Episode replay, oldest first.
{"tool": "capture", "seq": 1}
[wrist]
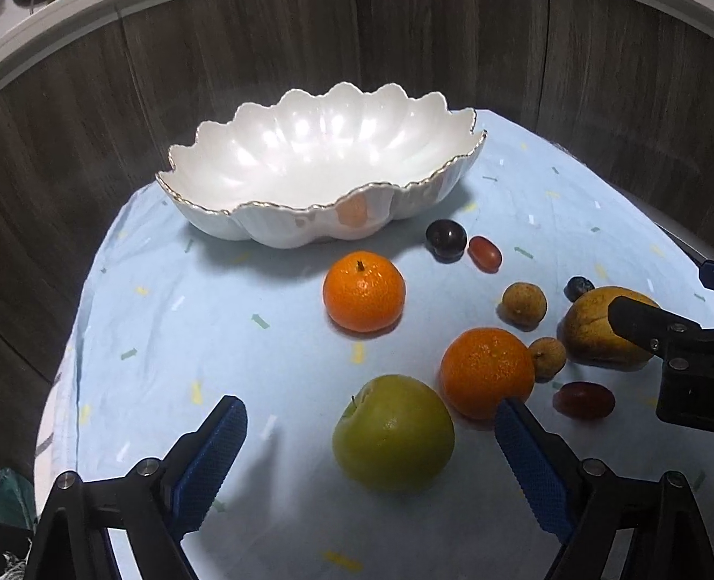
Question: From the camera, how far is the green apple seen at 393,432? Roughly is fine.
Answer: 4 inches

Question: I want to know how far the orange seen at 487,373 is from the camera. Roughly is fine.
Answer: 5 inches

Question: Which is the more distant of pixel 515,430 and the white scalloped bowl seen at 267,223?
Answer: The white scalloped bowl seen at 267,223

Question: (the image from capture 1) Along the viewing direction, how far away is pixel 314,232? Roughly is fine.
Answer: 8 inches

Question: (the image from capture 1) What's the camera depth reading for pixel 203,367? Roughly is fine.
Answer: 7 inches

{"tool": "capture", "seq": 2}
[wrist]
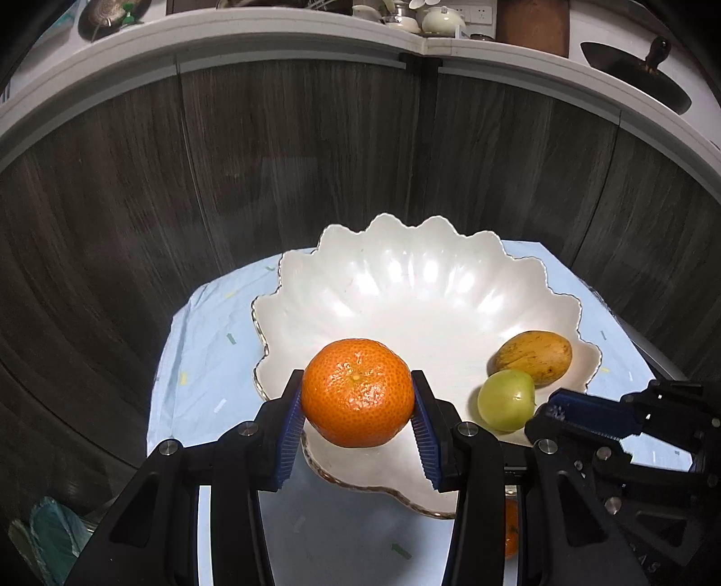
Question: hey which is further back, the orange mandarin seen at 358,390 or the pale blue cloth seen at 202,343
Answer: The pale blue cloth

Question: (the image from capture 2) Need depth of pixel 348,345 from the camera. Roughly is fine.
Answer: 4 inches

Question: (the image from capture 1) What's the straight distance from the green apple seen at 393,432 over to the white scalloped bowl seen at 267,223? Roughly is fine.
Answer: 5 inches

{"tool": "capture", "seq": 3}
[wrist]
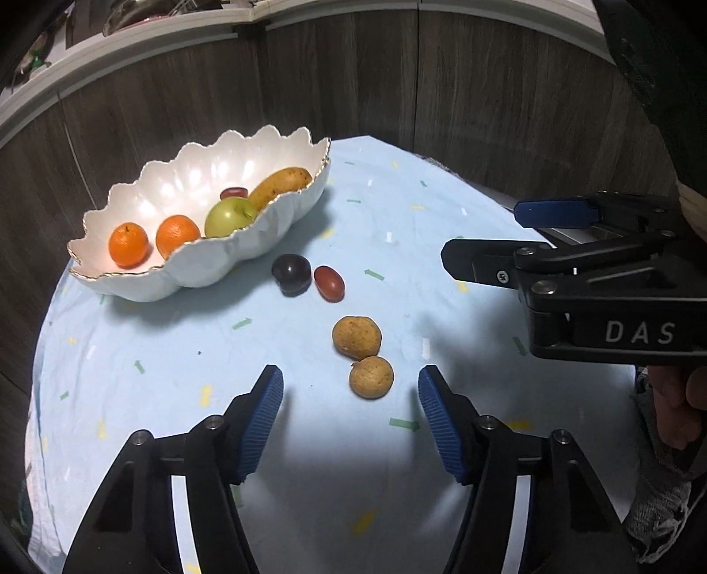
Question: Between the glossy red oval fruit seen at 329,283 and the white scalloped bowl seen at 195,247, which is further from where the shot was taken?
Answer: The glossy red oval fruit

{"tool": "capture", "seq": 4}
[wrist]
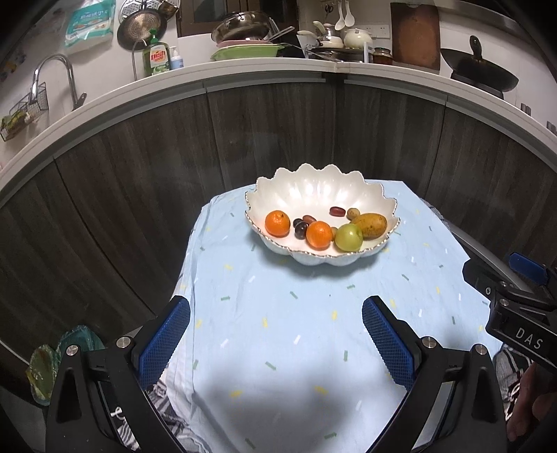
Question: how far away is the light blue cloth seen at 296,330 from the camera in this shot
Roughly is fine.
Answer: 10 inches

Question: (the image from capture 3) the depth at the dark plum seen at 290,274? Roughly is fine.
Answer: 7 inches

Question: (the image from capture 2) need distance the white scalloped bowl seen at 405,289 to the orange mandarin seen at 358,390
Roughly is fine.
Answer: 8 inches

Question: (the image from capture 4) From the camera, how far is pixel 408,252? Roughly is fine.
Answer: 13 inches

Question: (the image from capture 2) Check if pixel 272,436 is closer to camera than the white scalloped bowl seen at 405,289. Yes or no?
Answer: Yes

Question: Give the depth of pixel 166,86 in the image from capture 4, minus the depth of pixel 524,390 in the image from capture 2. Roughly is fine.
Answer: 6 inches

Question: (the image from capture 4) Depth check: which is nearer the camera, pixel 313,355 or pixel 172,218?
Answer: Pixel 313,355

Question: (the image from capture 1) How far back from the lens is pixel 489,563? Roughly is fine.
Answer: 4 inches

